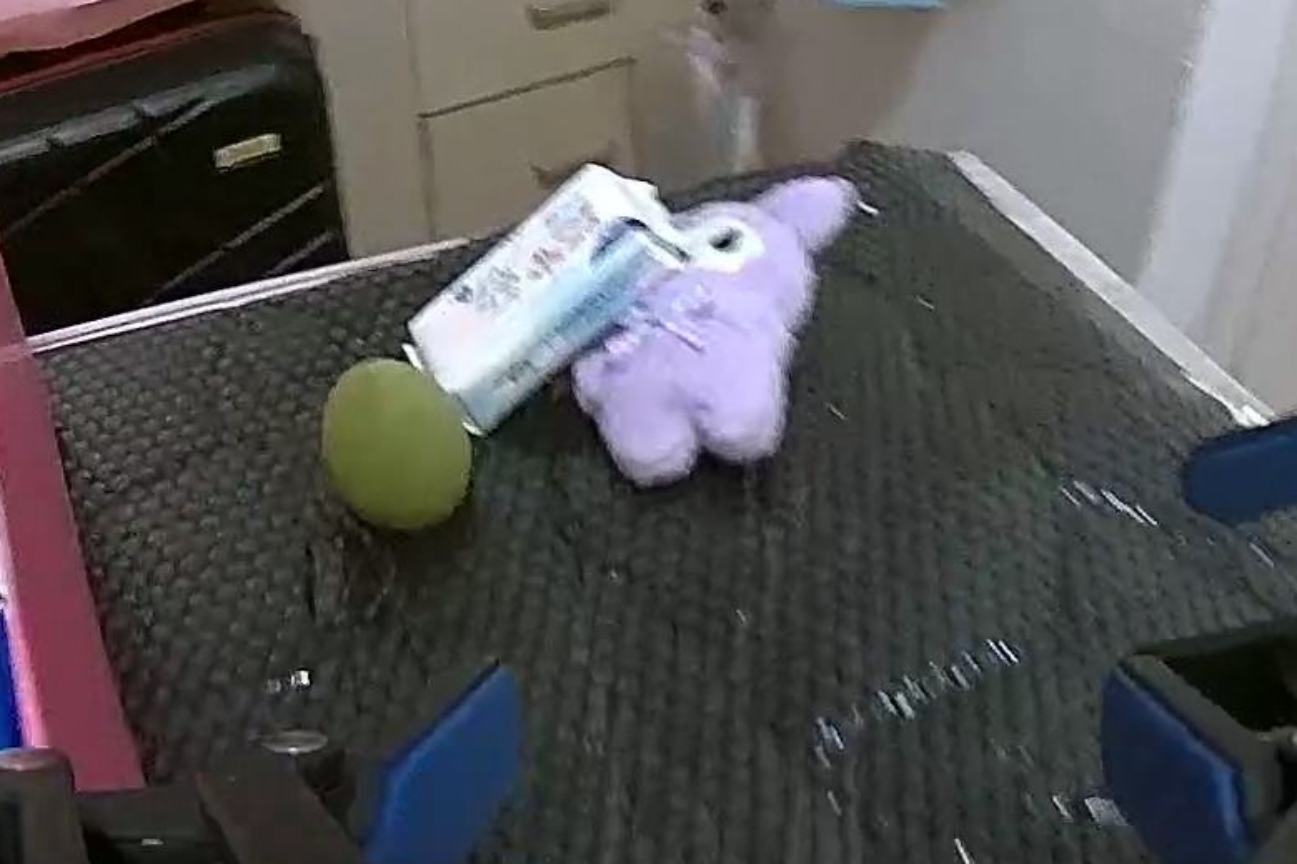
To slide the purple plush toy near x=710, y=357 until it touches the green soft ball near x=395, y=443, which way, left or right, must the purple plush toy near x=710, y=357 be pushed as seen in the image?
Left
If the black suitcase near x=155, y=172 must end up exactly halfway across the photo, which way does it travel, left or right?
Right
Turn the image upside down: which of the green soft ball near x=395, y=443 or the tissue pack near x=536, y=313 would now appear lower?
The tissue pack
If a sheet were pulled sideways across the picture so it covered the green soft ball near x=395, y=443 before the purple plush toy near x=710, y=357, which side would it come from, left or right?
Left
Turn the image upside down: which of the green soft ball near x=395, y=443 or the tissue pack near x=536, y=313 would now appear higher?
The green soft ball
